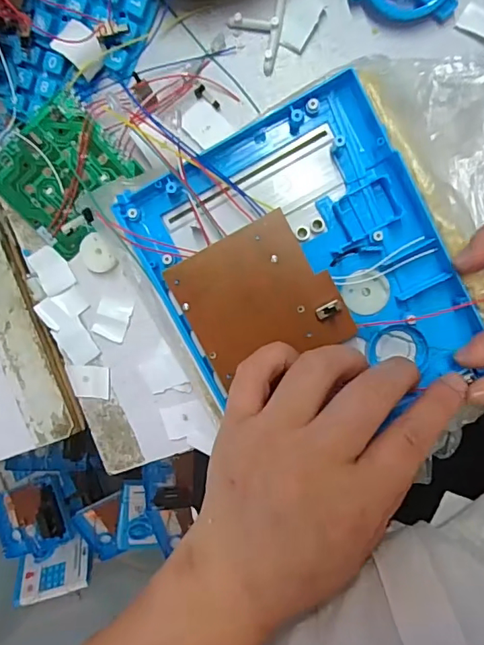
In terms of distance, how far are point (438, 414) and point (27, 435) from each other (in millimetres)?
236

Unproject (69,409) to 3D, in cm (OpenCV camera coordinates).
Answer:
(-10.5, 5.3, 29.8)

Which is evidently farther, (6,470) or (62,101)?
(6,470)

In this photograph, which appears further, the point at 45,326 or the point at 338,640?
the point at 45,326

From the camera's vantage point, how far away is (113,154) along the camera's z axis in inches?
11.07

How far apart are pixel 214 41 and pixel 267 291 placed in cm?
14.7

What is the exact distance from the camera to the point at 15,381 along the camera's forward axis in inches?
11.76

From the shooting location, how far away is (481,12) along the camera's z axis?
10.11 inches

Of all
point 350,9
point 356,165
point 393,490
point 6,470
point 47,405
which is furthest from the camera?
point 6,470

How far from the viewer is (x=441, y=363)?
0.252 metres

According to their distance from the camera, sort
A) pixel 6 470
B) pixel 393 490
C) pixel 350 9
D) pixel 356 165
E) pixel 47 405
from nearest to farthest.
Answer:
pixel 393 490, pixel 356 165, pixel 350 9, pixel 47 405, pixel 6 470

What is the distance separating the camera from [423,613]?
205 millimetres

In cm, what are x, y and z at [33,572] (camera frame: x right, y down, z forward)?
(-42.3, 50.9, 99.8)

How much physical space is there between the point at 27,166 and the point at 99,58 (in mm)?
73

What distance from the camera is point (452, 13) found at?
25.8cm

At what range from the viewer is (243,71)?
27.7cm

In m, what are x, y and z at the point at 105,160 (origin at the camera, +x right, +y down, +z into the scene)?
(-0.079, -0.093, 0.283)

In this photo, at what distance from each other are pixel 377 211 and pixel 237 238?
71mm

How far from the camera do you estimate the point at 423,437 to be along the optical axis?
0.210 m

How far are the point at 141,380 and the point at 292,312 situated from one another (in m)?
0.111

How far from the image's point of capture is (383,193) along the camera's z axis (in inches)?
9.54

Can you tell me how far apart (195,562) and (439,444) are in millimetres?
143
